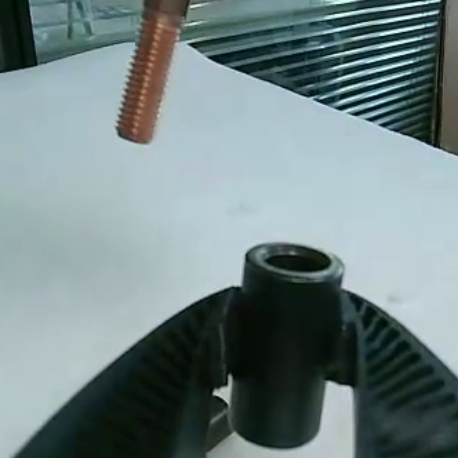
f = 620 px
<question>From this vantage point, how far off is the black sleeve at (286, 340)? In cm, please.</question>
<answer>12.1 cm</answer>
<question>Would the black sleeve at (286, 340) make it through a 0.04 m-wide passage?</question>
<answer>Yes</answer>
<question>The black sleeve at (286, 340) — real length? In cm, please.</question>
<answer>4.2 cm</answer>
